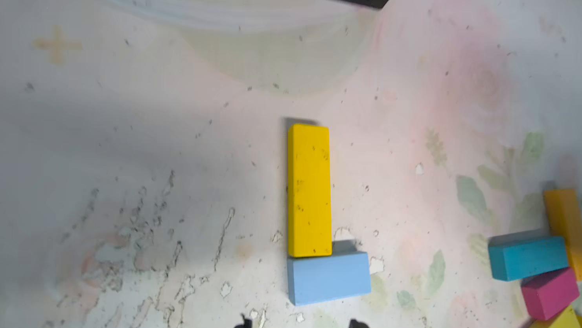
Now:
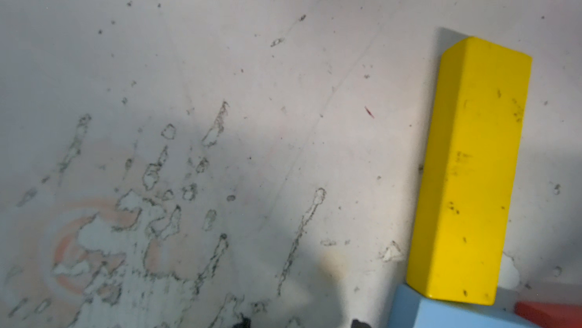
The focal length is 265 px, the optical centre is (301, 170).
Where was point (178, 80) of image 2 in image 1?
[145, 163]
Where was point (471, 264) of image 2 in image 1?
[314, 233]
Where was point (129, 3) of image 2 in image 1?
[114, 128]
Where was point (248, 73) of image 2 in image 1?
[184, 154]
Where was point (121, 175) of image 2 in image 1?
[117, 218]
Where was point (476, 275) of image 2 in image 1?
[318, 238]
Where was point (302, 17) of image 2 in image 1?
[210, 121]
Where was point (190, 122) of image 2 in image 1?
[154, 184]
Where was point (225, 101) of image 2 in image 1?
[172, 170]
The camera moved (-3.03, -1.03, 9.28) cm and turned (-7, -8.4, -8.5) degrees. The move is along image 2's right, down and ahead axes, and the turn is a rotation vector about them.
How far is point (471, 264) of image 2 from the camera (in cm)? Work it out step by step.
Match in image 1: (314, 233)
Lens distortion: small, but non-square pixels can throw off triangulation
Depth by eye ≈ 9.7 cm
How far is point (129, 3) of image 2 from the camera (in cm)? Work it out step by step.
Match in image 1: (114, 128)
Lens distortion: small, but non-square pixels can throw off triangulation
Depth by eye ≈ 8.9 cm
